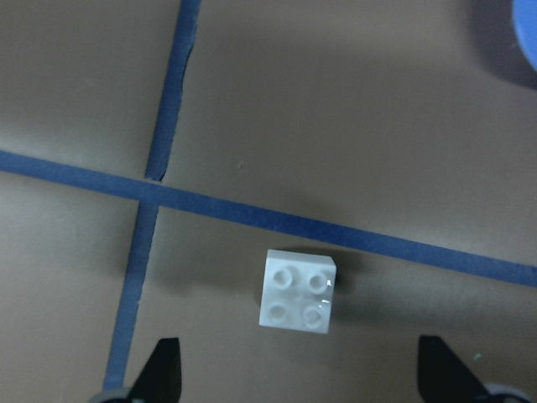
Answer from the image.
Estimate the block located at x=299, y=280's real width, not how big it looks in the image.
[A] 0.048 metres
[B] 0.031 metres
[B]
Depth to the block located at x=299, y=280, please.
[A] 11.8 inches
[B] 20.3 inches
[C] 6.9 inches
[C]
